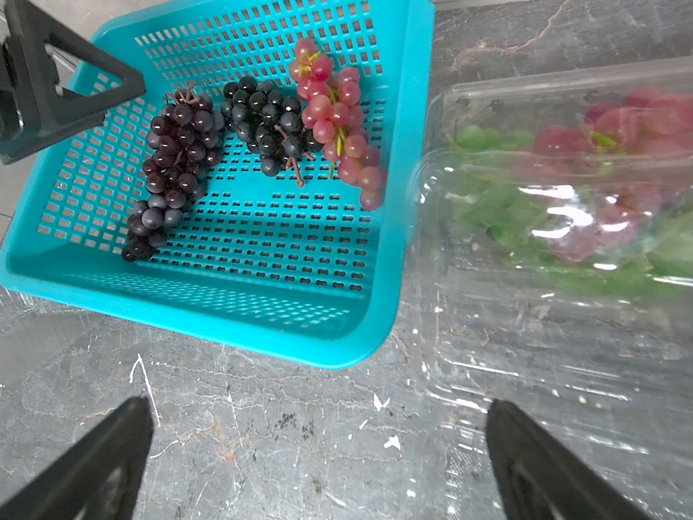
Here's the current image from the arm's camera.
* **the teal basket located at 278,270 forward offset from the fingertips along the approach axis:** 7.4 in.
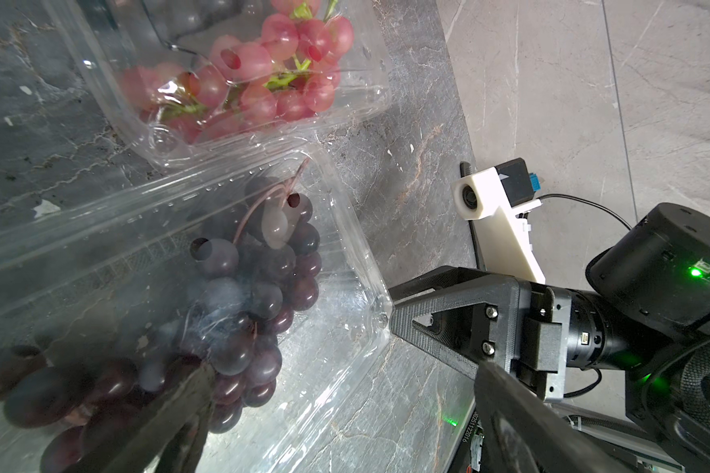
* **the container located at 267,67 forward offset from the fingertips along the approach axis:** 3.8 in.
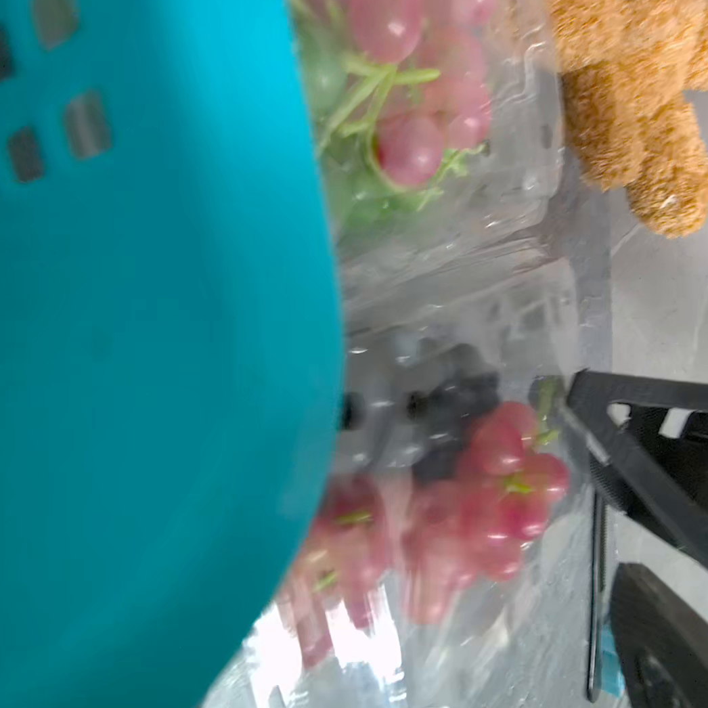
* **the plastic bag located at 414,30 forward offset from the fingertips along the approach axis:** 2.6 in.
